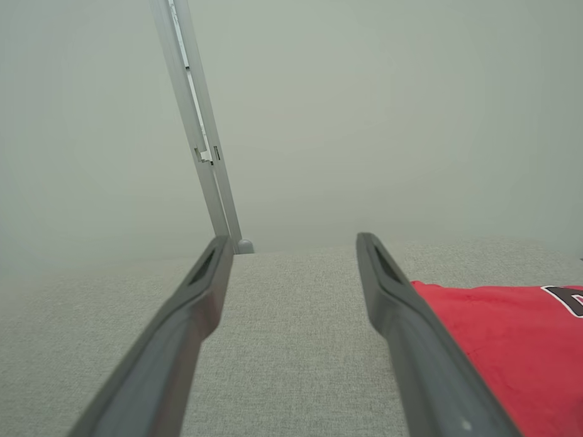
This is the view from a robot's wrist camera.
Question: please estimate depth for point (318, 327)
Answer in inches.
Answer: 13.0

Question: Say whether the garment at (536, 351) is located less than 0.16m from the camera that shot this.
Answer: no

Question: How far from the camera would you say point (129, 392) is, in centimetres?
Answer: 5.7

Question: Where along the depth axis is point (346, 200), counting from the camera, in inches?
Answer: 31.6

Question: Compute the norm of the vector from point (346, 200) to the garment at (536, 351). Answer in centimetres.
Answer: 59.0

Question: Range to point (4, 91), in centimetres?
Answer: 74.3

